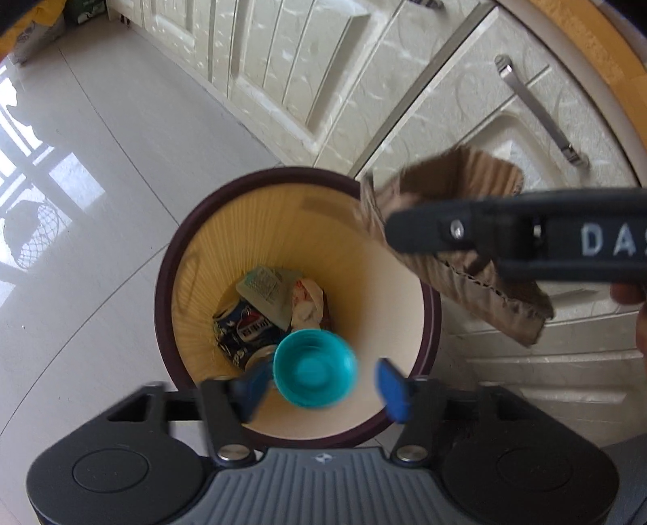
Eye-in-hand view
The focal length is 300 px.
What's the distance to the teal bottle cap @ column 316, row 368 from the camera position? 153 mm
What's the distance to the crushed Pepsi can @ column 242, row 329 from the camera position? 431 mm
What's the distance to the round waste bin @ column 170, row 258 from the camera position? 214 mm
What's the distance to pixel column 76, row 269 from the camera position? 402 mm
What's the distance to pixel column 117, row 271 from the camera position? 427 mm
